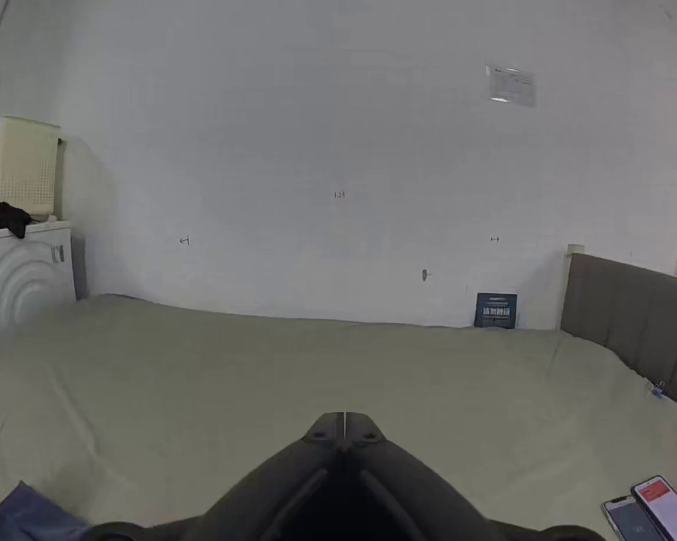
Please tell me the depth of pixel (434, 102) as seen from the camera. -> 114.3 centimeters
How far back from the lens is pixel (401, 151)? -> 118.5 centimeters
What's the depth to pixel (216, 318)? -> 114.1 centimeters
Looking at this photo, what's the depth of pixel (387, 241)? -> 124.0 centimeters
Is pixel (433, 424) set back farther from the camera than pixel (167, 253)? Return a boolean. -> False
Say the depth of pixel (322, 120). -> 119.0 centimeters
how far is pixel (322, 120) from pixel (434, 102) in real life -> 44.0 centimeters
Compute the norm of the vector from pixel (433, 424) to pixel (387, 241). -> 78.2 centimeters
